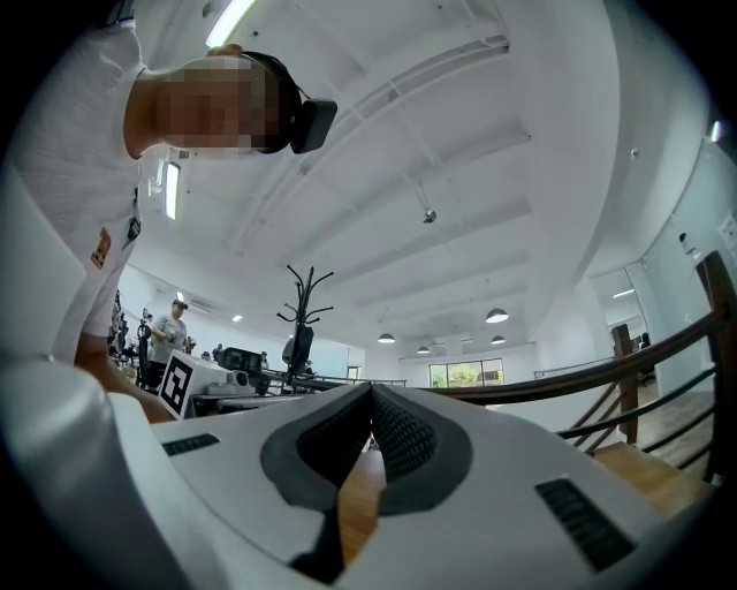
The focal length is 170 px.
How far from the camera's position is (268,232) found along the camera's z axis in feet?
12.41

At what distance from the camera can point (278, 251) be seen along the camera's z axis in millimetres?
4392

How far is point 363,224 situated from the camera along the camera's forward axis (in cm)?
375.1

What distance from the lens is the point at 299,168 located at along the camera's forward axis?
2.44 meters

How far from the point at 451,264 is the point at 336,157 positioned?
3.89 meters

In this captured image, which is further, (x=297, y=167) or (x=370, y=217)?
(x=370, y=217)

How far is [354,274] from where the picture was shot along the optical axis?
5.32 m

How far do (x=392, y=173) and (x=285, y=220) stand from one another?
2.51 m

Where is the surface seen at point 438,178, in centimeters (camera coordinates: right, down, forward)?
(119.7, -206.2, 256.9)

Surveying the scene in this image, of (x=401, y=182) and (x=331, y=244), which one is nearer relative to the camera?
(x=401, y=182)

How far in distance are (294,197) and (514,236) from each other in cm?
509.5

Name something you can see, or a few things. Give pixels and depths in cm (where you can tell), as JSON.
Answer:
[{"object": "person", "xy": [168, 333]}, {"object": "black coat stand", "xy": [302, 302], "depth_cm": 128.3}]

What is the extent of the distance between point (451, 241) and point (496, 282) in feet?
7.87

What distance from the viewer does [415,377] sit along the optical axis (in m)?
7.28

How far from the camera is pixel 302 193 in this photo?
3013 mm

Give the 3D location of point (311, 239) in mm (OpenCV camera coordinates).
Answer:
(-1431, -1439, 4106)

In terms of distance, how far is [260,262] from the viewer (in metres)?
4.70

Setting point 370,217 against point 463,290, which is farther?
point 463,290
